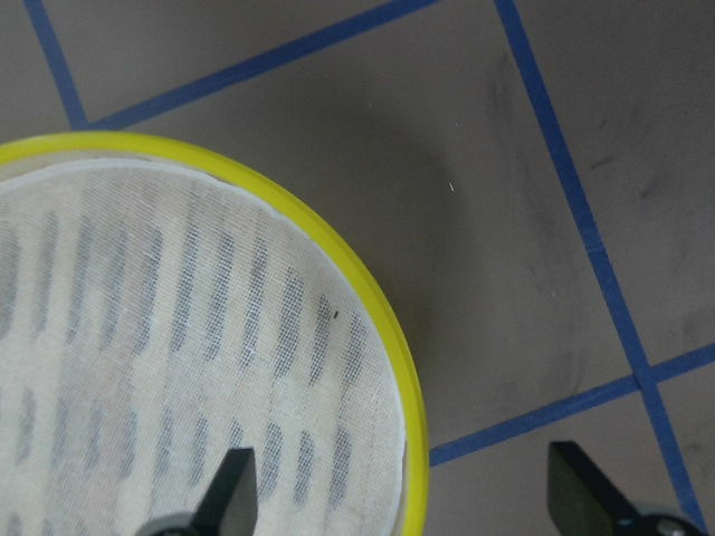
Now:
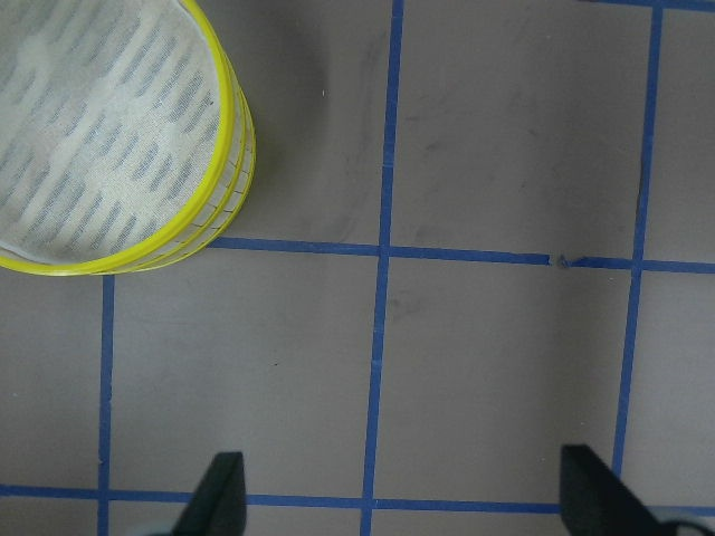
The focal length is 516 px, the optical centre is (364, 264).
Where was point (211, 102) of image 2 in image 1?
[335, 312]
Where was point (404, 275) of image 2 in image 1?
[691, 400]
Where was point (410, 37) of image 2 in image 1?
[545, 45]
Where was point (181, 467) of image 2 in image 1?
out of view
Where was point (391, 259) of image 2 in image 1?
[661, 386]
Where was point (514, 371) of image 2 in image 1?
out of view
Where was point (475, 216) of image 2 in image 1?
out of view
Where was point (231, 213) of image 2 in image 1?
hidden
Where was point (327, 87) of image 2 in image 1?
[455, 176]
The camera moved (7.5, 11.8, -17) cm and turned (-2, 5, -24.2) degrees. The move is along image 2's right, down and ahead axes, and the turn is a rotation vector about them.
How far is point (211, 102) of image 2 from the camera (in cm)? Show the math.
Same point in image 1: (335, 312)
Lens distortion: small
Without the rotation = (335, 312) rotated by (2, -5, 24.2) degrees = (277, 269)
Shift in y = 269 − 102 = 167 px
Pixels from centre = 269 − 264 = 5 px
Depth = (focal length × move down − pixels from centre × move ahead) ÷ shift = (516 × 11.8 − 5 × (-17)) ÷ 167 = (6088.8 − (-85)) ÷ 167 = 6173.8 ÷ 167 = 37.0 cm
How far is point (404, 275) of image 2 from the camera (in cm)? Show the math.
Same point in image 1: (691, 400)
Lens distortion: small
Without the rotation = (691, 400) rotated by (2, -5, 24.2) degrees = (554, 482)
Shift in y = 482 − 275 = 207 px
Pixels from centre = 482 − 264 = 218 px
Depth = (focal length × move down − pixels from centre × move ahead) ÷ shift = (516 × 11.8 − 218 × (-17)) ÷ 207 = (6088.8 − (-3706)) ÷ 207 = 9794.8 ÷ 207 = 47.3 cm
